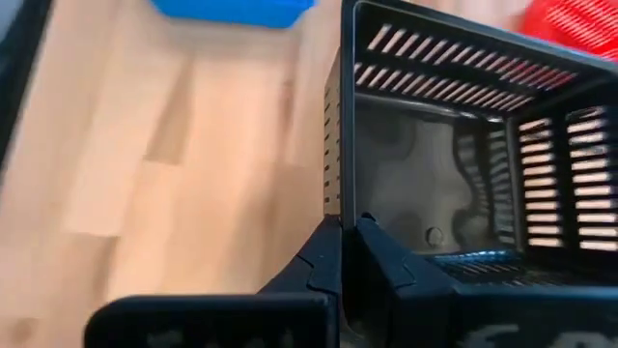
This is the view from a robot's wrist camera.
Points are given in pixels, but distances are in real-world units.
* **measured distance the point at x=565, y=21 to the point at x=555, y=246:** 34.7 cm
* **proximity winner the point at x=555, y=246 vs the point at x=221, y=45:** the point at x=555, y=246
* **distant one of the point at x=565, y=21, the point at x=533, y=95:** the point at x=565, y=21
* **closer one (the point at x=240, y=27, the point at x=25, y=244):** the point at x=25, y=244
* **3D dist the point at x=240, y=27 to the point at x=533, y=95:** 26.7 cm
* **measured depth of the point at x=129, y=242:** 26.9 cm
